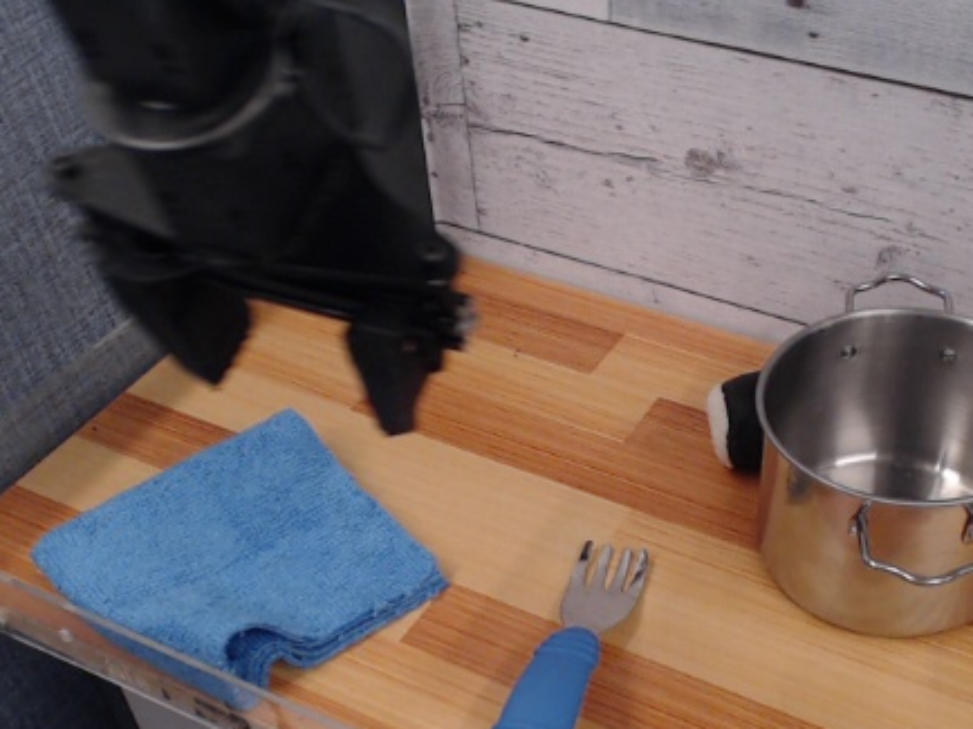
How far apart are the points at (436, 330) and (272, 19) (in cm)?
8.3
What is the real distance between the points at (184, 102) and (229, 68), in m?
0.01
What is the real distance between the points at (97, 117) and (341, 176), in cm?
6.2
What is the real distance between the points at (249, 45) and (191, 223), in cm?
4.8
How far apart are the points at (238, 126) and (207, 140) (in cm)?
0.7
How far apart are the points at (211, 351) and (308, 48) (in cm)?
10.3
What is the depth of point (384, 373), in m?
0.33
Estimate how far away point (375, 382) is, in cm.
33.4
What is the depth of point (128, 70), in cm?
25.8
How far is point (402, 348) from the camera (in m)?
0.32
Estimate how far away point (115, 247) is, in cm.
32.8
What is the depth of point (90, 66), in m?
0.26
